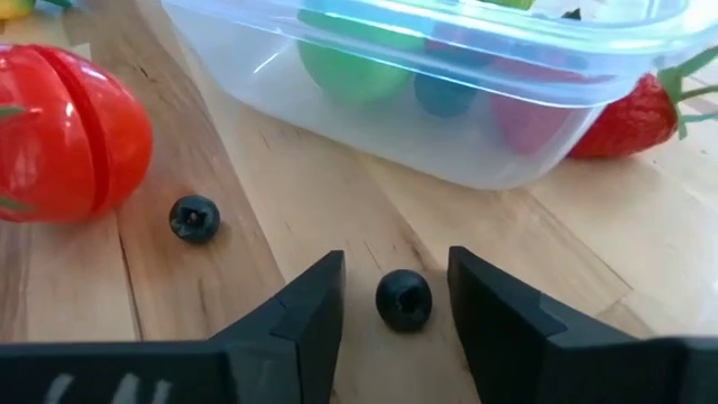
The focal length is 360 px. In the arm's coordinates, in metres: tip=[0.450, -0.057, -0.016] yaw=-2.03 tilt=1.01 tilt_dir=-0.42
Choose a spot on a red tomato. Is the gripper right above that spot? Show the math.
Red tomato: at (75, 144)
Going straight down, the gripper lands at: (400, 266)
Gap right in the image: about -0.090 m
Gap up in the image: about 0.022 m
Image right, in the arm's axes = (cos(yaw), sin(yaw)) = (cos(-2.03), sin(-2.03)) = (-0.443, -0.896)
Image up, in the arm's axes = (-sin(yaw), cos(yaw)) = (0.896, -0.443)
Move = gap right * image right + gap up * image up = -0.090 * (-0.443, -0.896) + 0.022 * (0.896, -0.443) = (0.060, 0.071) m
New position = tip + move = (0.450, -0.057) + (0.060, 0.071) = (0.510, 0.014) m
Length of the move = sqrt(0.060^2 + 0.071^2) = 0.093 m
Lined up (within 0.02 m)? 0.093 >= 0.02, so no
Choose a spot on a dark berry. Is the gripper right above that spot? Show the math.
Dark berry: at (402, 296)
Going straight down, the gripper lands at: (400, 266)
Gap right in the image: about 0.000 m
Gap up in the image: about -0.012 m
Image right, in the arm's axes = (cos(yaw), sin(yaw)) = (cos(-2.03), sin(-2.03)) = (-0.443, -0.896)
Image up, in the arm's axes = (-sin(yaw), cos(yaw)) = (0.896, -0.443)
Move = gap right * image right + gap up * image up = 0.000 * (-0.443, -0.896) + (-0.012) * (0.896, -0.443) = (-0.011, 0.005) m
New position = tip + move = (0.450, -0.057) + (-0.011, 0.005) = (0.439, -0.052) m
Length of the move = sqrt((-0.011)^2 + 0.005^2) = 0.012 m
Lined up (within 0.02 m)? 0.012 < 0.02, so yes
